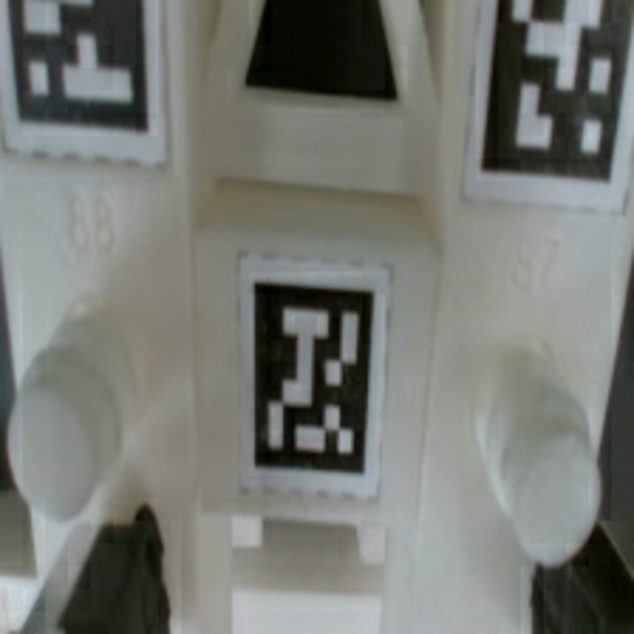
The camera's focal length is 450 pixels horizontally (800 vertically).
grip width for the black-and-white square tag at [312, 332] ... 0.9 inches
